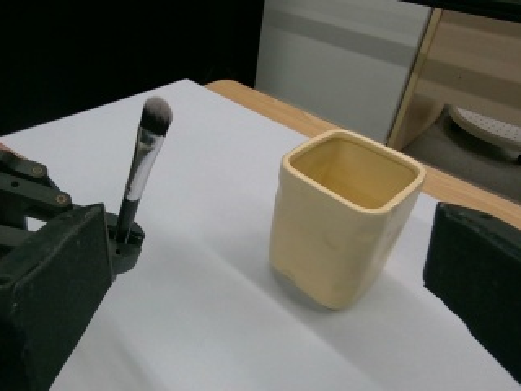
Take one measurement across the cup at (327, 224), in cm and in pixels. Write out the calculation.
Actual size ≈ 12.6 cm
Edge pixels: (299, 287), (367, 139)
Size in the image = √((367 - 299)² + (287 - 139)²) = 163 px
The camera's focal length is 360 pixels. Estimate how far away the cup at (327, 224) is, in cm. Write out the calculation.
Depth = focal length × actual size / size in the image = 360 × 12.6 / 163 = 27.8 cm
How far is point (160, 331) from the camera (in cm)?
26.0
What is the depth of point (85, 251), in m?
0.077
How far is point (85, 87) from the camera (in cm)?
116.8
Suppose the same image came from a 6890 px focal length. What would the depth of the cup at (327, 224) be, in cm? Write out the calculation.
Depth = focal length × actual size / size in the image = 6890 × 12.6 / 163 = 532.6 cm
